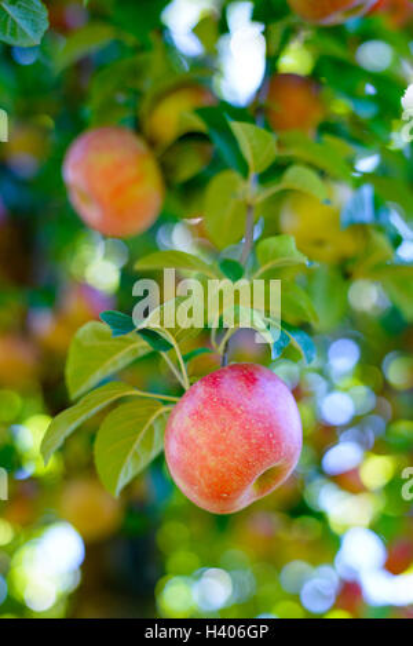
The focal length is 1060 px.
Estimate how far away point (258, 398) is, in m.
0.529
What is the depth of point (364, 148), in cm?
81.5
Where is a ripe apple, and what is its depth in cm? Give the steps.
Location: (233, 438)
Endpoints: (196, 503), (271, 372)
Apparent size = sqrt((271 - 196)^2 + (503 - 372)^2) = 151 px
Actual size: about 7.6 cm
Depth = focal length * actual size / apparent size = 1060 * 7.6 / 151 = 53.4 cm
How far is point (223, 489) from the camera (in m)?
0.525
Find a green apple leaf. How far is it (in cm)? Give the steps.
Location: (81, 415)
Endpoints: (40, 448), (123, 383)
Apparent size = sqrt((123 - 40)^2 + (448 - 383)^2) = 105 px
Actual size: about 5.6 cm
Depth = focal length * actual size / apparent size = 1060 * 5.6 / 105 = 56.5 cm
